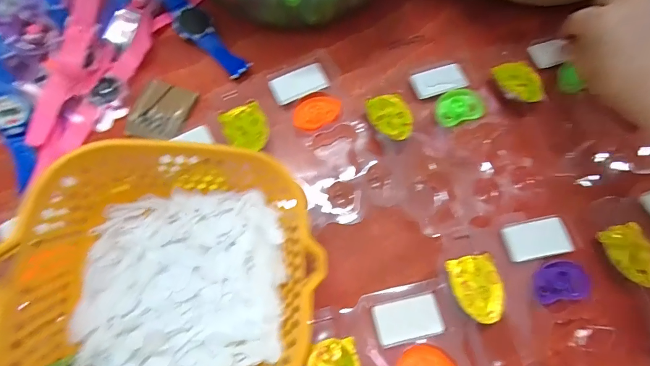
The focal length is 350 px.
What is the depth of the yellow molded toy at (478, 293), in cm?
28.4
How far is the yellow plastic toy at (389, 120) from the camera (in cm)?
33.4
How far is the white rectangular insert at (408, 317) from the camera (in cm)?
28.2
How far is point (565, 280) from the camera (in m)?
0.282
